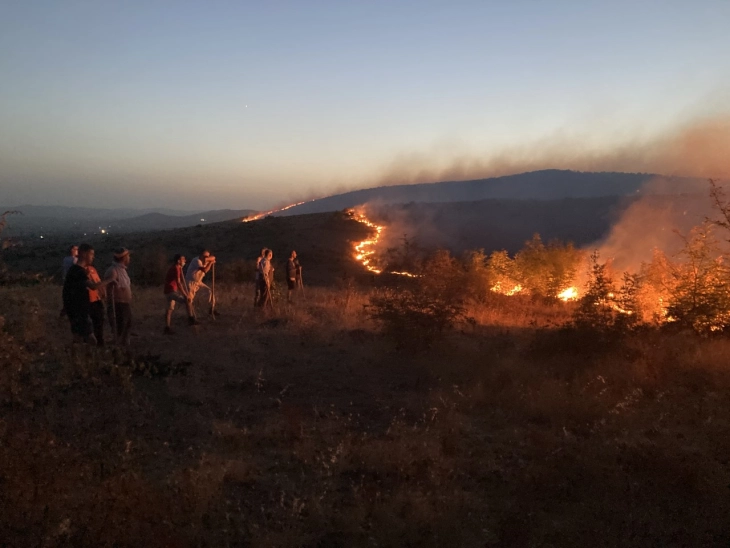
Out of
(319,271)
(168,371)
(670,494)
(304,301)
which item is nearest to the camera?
(670,494)

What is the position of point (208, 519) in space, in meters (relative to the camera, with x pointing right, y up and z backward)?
(-1.25, -1.96, -4.33)

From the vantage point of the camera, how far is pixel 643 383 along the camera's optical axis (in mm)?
8047

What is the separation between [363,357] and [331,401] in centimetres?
242

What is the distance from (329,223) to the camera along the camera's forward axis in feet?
157

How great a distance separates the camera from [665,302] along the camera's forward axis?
12344 mm

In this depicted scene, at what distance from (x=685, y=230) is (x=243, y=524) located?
152ft

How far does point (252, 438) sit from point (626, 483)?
3.89 m

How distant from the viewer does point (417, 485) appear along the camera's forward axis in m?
5.09

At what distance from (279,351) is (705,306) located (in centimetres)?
844

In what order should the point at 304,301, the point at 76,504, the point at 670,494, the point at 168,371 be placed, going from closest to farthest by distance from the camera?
the point at 76,504 → the point at 670,494 → the point at 168,371 → the point at 304,301

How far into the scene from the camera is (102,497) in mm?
4238

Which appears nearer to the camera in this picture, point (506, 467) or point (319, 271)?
point (506, 467)

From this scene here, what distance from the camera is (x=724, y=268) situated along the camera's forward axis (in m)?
11.0

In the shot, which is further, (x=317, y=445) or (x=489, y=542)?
(x=317, y=445)

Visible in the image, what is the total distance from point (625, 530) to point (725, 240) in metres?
8.75

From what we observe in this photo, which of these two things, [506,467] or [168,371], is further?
[168,371]

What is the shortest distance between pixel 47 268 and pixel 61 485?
115 feet

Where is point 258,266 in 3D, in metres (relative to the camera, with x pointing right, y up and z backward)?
(-2.61, 0.18, -13.31)

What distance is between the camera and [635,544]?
423 centimetres

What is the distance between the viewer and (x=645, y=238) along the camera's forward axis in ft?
126

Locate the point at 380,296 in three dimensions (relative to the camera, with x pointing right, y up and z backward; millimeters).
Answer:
(392, -570, -13758)

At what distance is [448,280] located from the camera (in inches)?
503
